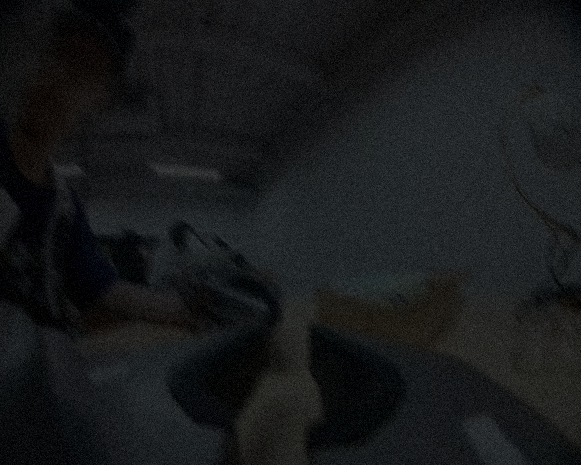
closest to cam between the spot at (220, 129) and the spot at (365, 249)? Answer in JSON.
{"answer": "spot at (365, 249)"}

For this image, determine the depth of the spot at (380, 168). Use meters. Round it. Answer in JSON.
{"answer_m": 1.2}

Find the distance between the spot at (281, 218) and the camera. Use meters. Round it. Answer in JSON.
{"answer_m": 2.6}

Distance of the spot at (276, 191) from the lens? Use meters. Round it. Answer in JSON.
{"answer_m": 2.8}

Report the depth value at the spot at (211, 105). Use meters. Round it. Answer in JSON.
{"answer_m": 2.1}

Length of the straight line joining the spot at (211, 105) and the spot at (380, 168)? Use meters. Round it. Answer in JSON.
{"answer_m": 2.6}

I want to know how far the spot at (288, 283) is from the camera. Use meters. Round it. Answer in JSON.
{"answer_m": 2.3}

